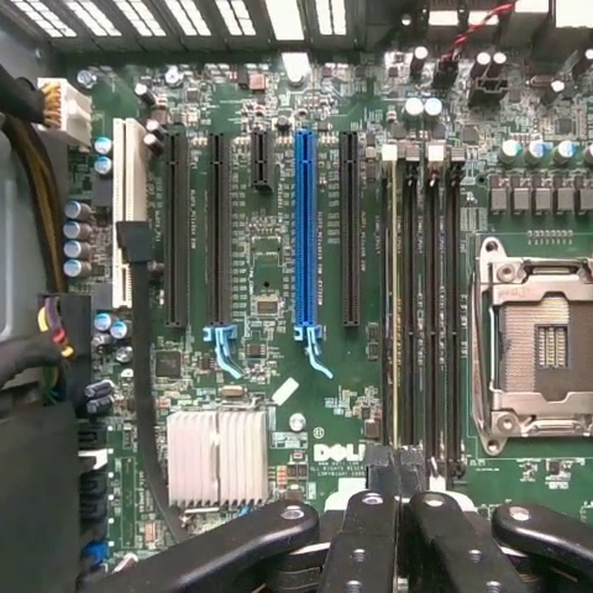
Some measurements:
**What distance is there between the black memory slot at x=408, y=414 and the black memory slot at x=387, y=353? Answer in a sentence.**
The distance from the black memory slot at x=408, y=414 to the black memory slot at x=387, y=353 is 3.0 centimeters.

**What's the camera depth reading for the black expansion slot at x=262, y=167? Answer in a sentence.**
The distance between the lens and the black expansion slot at x=262, y=167 is 22.6 centimeters.

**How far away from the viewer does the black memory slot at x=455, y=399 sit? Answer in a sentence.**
The z-distance from the camera to the black memory slot at x=455, y=399 is 22.9 centimeters.

